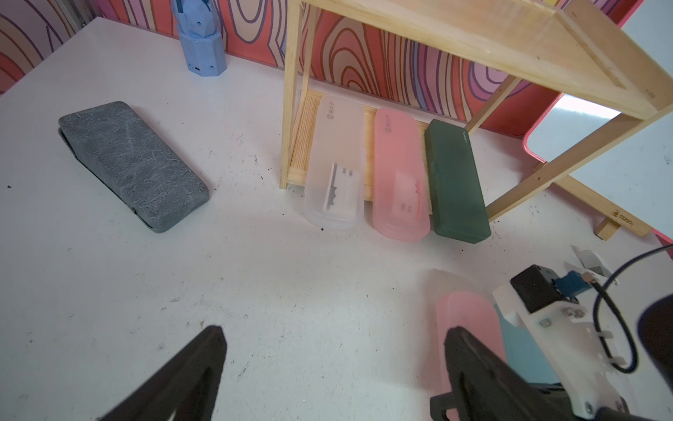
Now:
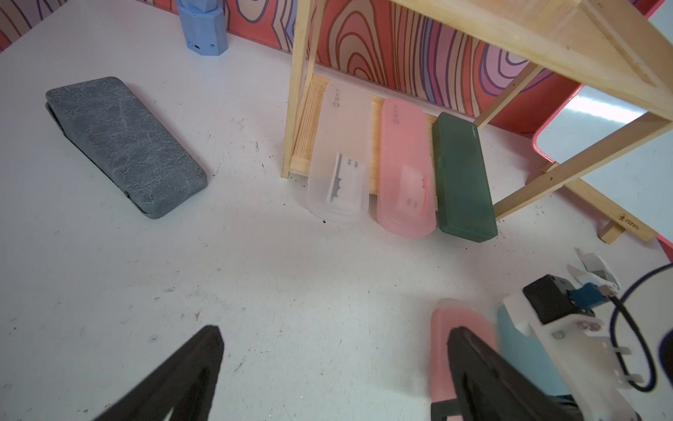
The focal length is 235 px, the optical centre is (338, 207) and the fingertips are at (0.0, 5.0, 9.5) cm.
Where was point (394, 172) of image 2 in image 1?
[387, 178]
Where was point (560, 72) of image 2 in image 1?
[532, 80]
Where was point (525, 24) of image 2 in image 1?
[502, 38]
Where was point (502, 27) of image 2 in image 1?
[474, 43]
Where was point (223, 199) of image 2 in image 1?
[224, 211]
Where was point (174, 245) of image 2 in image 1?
[178, 257]
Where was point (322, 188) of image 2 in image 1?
[318, 197]
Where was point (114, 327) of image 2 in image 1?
[122, 338]
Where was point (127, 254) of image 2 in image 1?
[135, 267]
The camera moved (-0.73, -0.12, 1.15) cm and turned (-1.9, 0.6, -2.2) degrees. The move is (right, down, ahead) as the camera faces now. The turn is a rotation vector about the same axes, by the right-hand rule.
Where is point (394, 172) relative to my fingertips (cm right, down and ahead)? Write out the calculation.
In image 1: (387, 178)
Lens distortion: small
Without the rotation = (387, 178) rotated by (1.9, -0.6, 2.2) degrees = (386, 172)
Shift in x = 386 - 394 = -8 px, too small to triangulate
Depth by eye ~ 31.3 cm
Right of the camera ~ 7.5 cm
Down from the camera ~ -4.3 cm
From the fingertips = (right, down, depth) - fingertips = (7.5, -4.3, 31.3) - (0.0, 5.0, 9.5) = (7.5, -9.3, 21.8) cm
Between the fingers? no
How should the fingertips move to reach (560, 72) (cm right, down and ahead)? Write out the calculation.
In image 1: (532, 80)
Lens distortion: small
Without the rotation = (532, 80) rotated by (1.9, -0.6, 2.2) degrees = (536, 79)
Shift in x = 536 - 560 = -24 px
Pixels from centre = 536 - 338 = 198 px
Depth = (focal length * move right - pixels from centre * move ahead) / shift = (235 * (-0.73) - 198 * 1.15) / (-24) = (-171.55 - 227.7) / (-24) = -399.25 / (-24) = 16.6 cm
Right of the camera ~ 15.7 cm
Down from the camera ~ -8.9 cm
From the fingertips = (right, down, depth) - fingertips = (15.7, -8.9, 16.6) - (0.0, 5.0, 9.5) = (15.7, -13.9, 7.1) cm
Between the fingers? no
